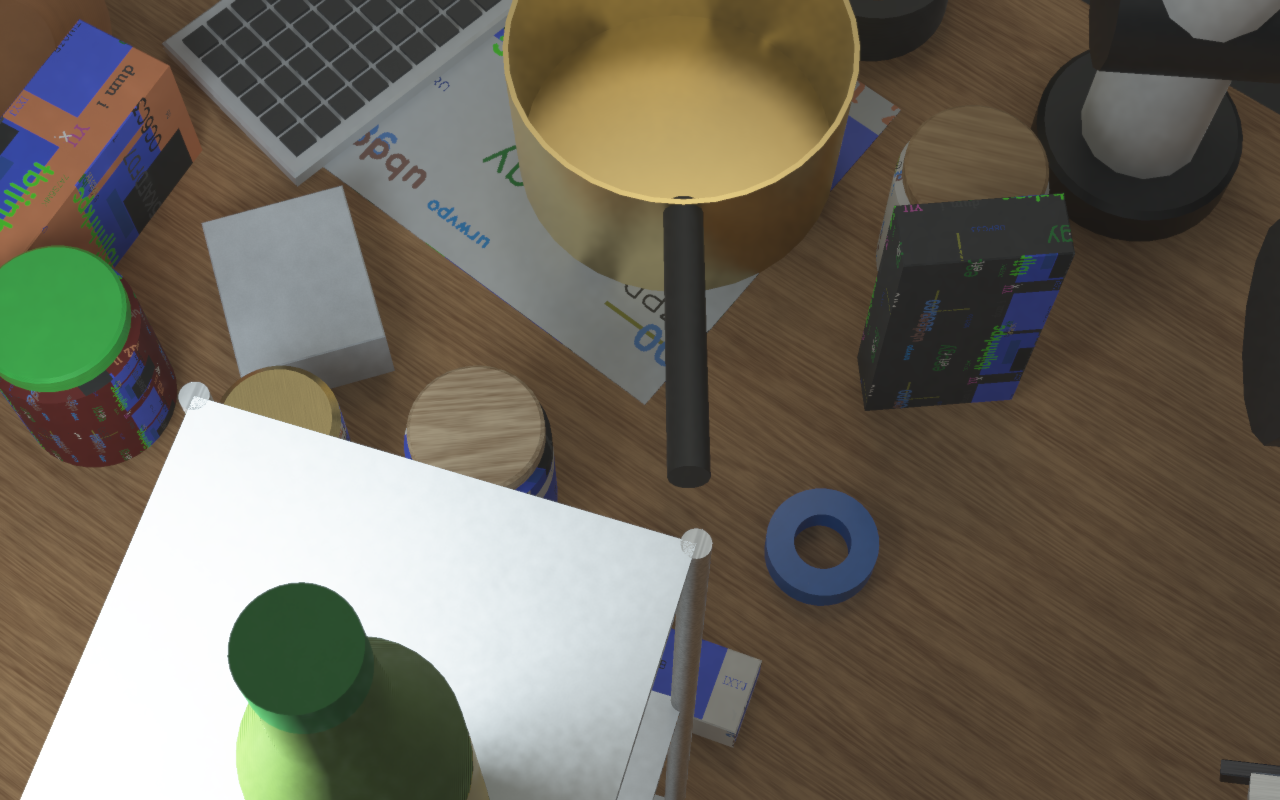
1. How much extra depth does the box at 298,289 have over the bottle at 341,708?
Roughly 71.0 cm
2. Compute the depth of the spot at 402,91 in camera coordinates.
Roughly 124.9 cm
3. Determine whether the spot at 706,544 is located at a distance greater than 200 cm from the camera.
No
